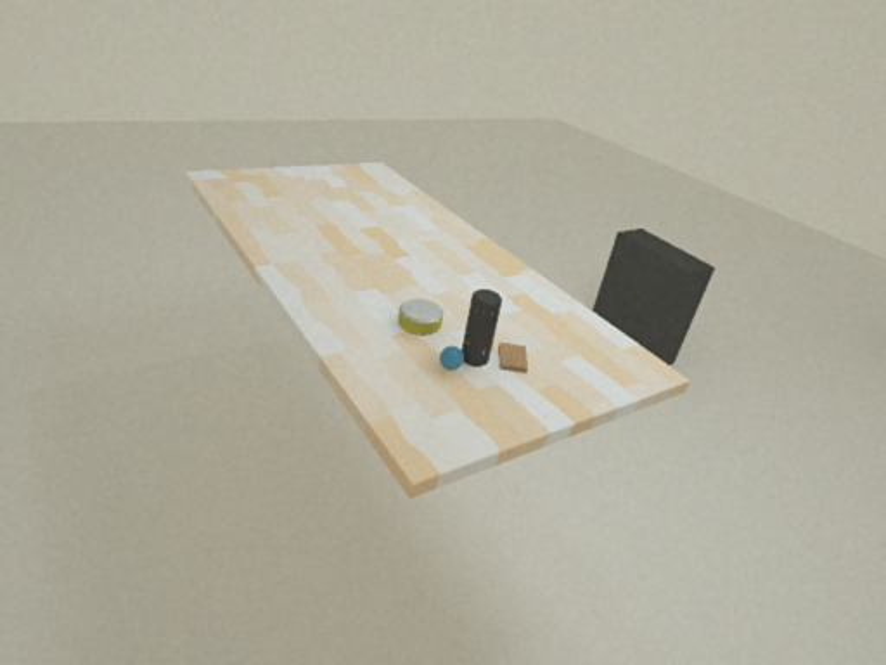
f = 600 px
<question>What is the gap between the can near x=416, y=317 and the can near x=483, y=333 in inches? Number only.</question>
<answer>2.8</answer>
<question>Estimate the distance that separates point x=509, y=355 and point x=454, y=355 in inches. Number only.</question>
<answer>4.8</answer>
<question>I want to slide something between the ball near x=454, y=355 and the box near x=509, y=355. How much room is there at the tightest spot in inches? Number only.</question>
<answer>2.7</answer>
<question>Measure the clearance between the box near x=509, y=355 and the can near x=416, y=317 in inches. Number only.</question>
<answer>4.5</answer>
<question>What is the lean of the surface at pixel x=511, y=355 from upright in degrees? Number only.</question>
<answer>89</answer>
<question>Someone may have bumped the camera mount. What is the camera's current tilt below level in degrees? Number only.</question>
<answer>32</answer>
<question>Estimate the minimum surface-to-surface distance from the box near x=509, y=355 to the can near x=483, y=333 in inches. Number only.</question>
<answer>0.7</answer>
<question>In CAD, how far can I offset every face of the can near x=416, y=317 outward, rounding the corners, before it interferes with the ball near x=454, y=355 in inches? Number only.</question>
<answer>3.1</answer>
